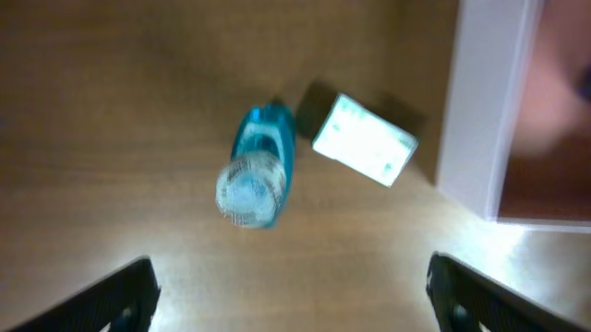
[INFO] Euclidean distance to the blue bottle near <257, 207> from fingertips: 4 inches
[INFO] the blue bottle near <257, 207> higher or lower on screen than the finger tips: higher
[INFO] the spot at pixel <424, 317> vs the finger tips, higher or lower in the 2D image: lower
